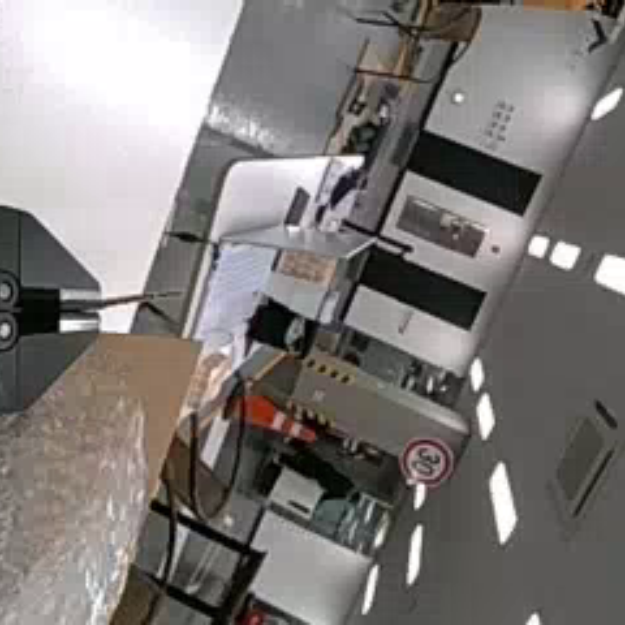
the round red-rimmed sign width across	0.45 m
the round red-rimmed sign distance from viewpoint	5.20 m
